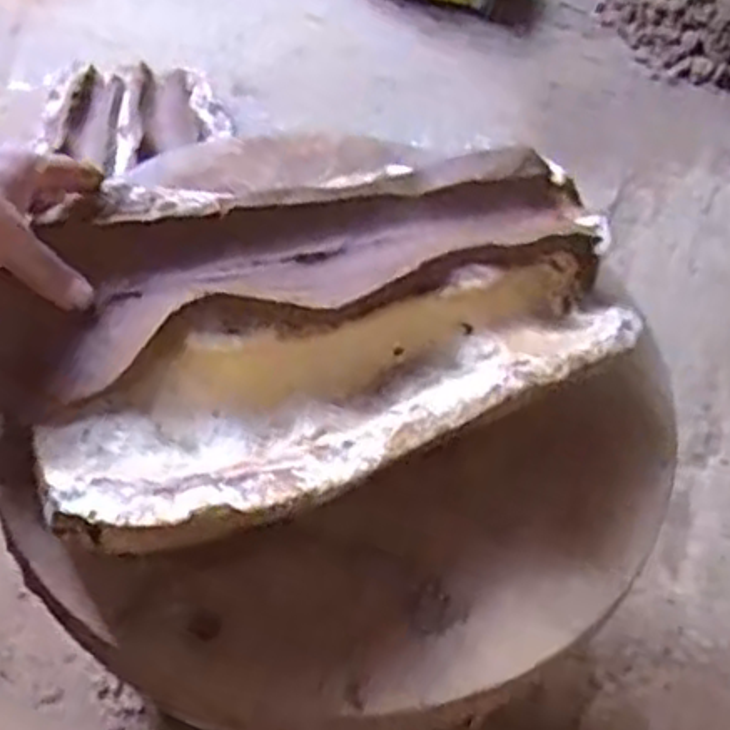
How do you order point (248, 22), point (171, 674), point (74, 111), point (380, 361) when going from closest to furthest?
point (171, 674), point (380, 361), point (74, 111), point (248, 22)

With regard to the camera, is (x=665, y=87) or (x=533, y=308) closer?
(x=533, y=308)

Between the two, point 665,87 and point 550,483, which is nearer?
point 550,483

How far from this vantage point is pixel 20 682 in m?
0.791

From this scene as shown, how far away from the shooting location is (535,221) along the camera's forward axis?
2.125 ft

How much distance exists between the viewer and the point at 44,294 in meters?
0.561

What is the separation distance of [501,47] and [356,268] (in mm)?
801

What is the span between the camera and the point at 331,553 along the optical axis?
573 millimetres

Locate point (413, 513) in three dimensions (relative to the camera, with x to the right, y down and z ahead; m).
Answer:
(0.026, 0.079, 0.580)

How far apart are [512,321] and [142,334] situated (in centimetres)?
21.4

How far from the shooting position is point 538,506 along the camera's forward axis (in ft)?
1.878

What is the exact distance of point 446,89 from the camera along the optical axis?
4.118 ft

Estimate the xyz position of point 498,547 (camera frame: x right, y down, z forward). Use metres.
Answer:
(0.070, 0.094, 0.568)

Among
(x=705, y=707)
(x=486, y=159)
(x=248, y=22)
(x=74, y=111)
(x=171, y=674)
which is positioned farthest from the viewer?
(x=248, y=22)

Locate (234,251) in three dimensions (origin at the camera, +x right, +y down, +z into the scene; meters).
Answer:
(-0.077, -0.067, 0.616)

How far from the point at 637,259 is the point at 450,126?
28.2 centimetres

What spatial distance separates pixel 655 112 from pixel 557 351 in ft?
2.614

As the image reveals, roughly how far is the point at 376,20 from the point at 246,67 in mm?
179

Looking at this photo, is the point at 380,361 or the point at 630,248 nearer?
the point at 380,361

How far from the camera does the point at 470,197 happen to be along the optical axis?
0.656 metres

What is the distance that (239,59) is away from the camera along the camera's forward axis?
1.319 metres

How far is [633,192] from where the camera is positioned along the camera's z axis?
114.6cm

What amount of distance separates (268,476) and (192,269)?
0.159 m
